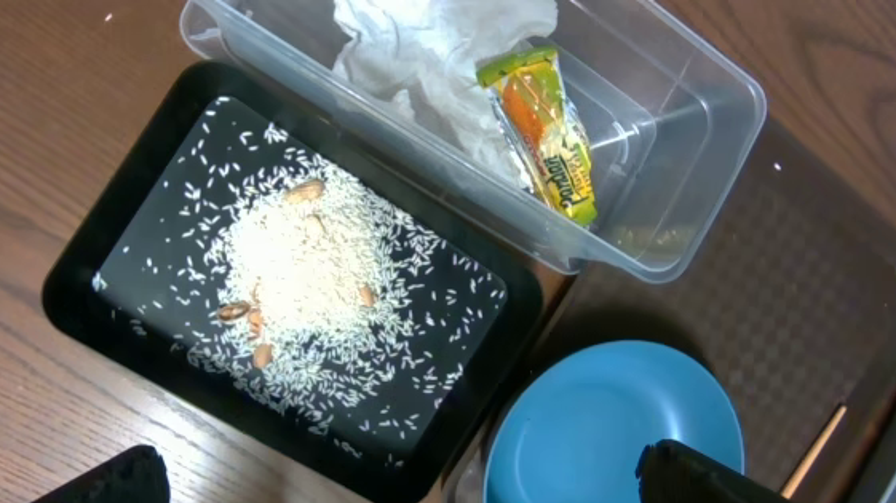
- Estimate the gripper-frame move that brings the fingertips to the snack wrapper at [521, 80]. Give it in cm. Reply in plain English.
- Head 7.8 centimeters right, 4.6 centimeters up and 28.3 centimeters forward.
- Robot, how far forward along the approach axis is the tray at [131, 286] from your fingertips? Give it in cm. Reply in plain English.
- 23.3 centimeters in the pointing direction.
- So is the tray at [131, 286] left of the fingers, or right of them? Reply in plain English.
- From what I can see, left.
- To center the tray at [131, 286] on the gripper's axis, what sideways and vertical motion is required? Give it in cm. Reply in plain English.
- The alignment correction needed for the tray at [131, 286] in the tool frame is 17.5 centimeters left and 7.5 centimeters down.
